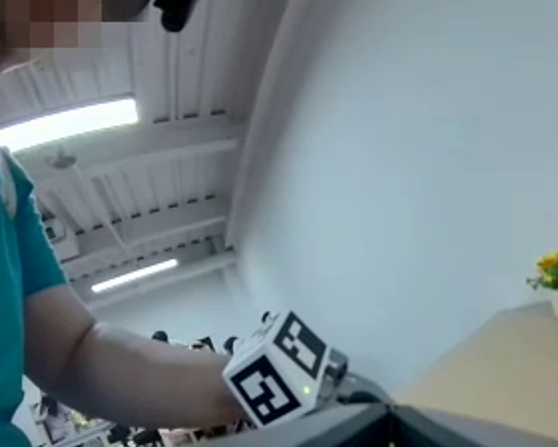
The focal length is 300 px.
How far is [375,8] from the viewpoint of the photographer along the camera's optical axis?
3.322 feet

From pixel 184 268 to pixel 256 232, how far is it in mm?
1726

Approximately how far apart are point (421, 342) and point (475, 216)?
67.1cm

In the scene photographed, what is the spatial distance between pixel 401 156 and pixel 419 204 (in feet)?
0.639

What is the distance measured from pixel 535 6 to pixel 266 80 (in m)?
1.487

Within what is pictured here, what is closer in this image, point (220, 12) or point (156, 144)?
point (220, 12)

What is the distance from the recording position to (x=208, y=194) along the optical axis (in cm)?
355.7

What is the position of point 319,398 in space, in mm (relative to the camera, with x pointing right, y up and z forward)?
(28, -151, 237)

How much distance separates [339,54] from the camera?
1263 millimetres

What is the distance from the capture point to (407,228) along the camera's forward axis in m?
1.114

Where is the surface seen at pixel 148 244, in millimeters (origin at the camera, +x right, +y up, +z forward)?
(-1648, -233, 3930)

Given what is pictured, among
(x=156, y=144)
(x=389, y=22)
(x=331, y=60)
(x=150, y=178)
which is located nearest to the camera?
(x=389, y=22)

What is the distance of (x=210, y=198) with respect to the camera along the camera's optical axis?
3.673 metres

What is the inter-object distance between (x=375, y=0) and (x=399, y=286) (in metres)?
1.180

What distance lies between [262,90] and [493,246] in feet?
5.251

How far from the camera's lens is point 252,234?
9.966 feet

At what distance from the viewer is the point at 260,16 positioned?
1722 millimetres

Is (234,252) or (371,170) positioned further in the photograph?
(234,252)

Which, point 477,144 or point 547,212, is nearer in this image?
point 547,212

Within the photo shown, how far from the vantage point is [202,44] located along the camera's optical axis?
1.854 metres

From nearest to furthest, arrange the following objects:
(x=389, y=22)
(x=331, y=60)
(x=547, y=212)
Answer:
(x=547, y=212) → (x=389, y=22) → (x=331, y=60)

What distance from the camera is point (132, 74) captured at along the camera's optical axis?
1.889m

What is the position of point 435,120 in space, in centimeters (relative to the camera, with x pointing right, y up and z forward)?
(48.8, 35.6, 88.5)
